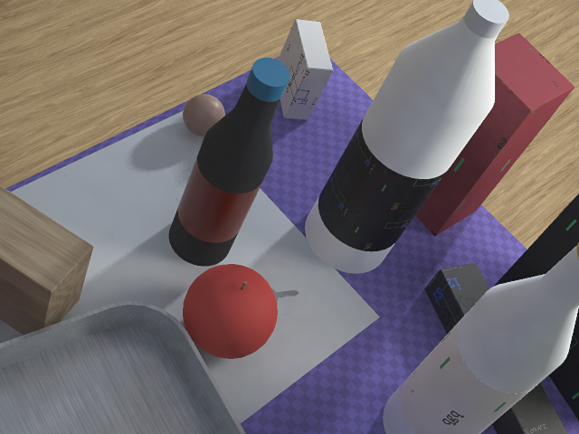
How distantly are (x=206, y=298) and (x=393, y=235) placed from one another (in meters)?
0.202

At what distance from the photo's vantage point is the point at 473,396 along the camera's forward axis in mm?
733

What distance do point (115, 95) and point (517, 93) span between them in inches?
60.35

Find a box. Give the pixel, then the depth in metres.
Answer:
[304, 69], 0.973 metres

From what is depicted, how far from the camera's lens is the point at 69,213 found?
0.869 metres

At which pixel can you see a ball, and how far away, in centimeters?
[202,113], 94.0 centimeters

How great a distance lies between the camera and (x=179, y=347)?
0.802 meters

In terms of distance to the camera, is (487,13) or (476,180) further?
(476,180)

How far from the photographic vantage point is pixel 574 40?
116.59 inches

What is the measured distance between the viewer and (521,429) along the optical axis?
2.765ft

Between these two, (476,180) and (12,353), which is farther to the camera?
(476,180)

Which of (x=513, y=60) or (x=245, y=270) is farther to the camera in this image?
(x=513, y=60)

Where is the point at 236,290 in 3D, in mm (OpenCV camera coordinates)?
(-44, 61, 786)

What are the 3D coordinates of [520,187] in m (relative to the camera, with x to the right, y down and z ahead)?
(0.607, -0.077, 2.494)

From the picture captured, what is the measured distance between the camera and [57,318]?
2.582 feet

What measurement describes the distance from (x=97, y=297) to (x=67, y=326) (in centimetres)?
6.7

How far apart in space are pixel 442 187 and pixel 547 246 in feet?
0.401

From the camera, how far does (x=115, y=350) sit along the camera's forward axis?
801mm

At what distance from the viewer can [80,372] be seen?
0.780 meters
